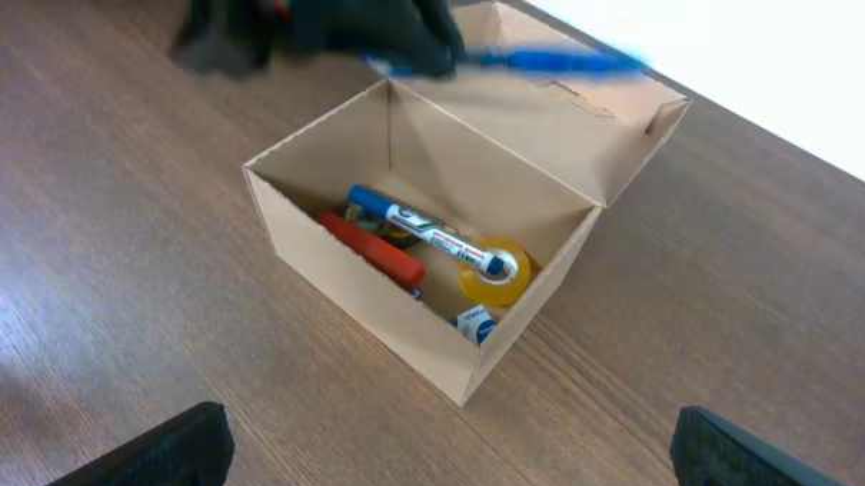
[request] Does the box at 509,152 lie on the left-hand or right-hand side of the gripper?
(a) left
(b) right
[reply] b
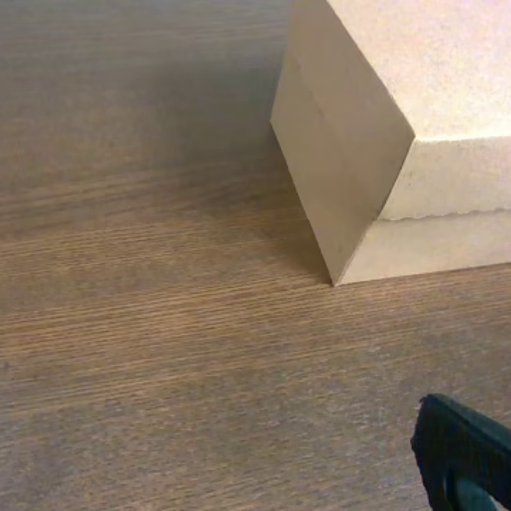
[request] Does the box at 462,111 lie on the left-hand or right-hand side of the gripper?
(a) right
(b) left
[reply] a
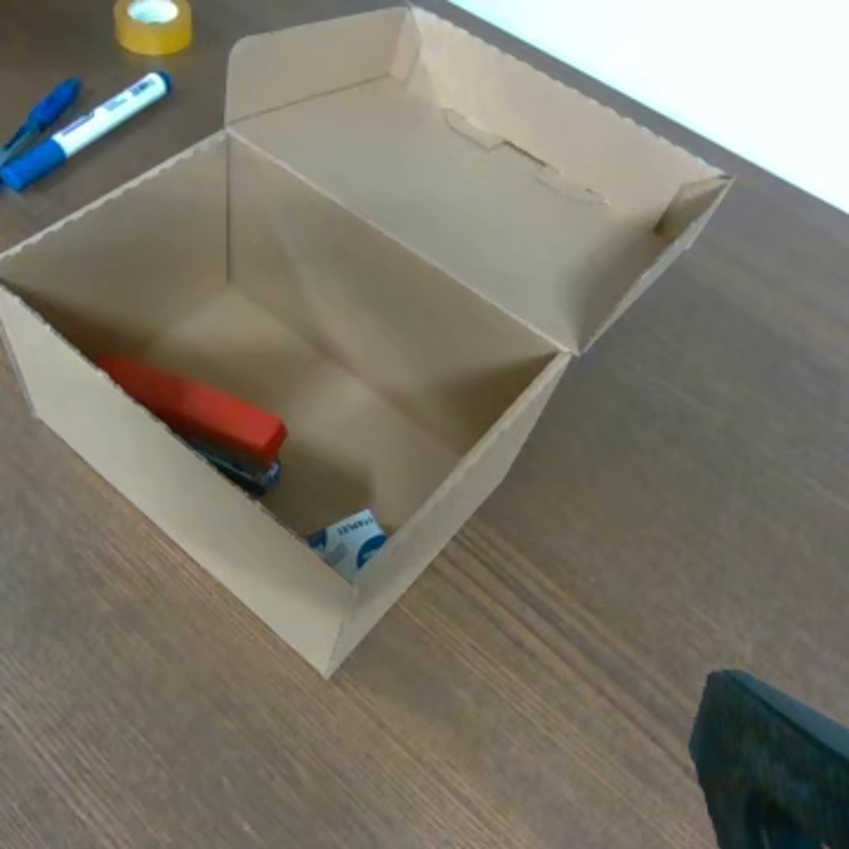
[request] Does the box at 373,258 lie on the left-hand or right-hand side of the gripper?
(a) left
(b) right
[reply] b
